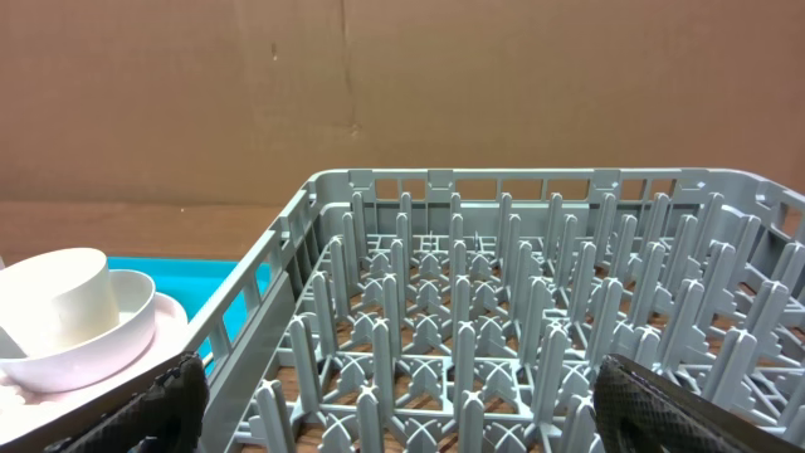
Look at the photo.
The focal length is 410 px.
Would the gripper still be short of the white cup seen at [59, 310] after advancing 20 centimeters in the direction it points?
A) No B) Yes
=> A
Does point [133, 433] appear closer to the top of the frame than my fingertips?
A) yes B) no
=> B
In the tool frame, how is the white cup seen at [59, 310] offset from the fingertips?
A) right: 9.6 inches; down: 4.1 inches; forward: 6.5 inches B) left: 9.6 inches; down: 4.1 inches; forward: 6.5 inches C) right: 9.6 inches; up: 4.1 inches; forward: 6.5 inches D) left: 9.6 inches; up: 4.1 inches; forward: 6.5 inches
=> B
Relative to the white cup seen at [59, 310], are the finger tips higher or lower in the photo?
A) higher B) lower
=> B
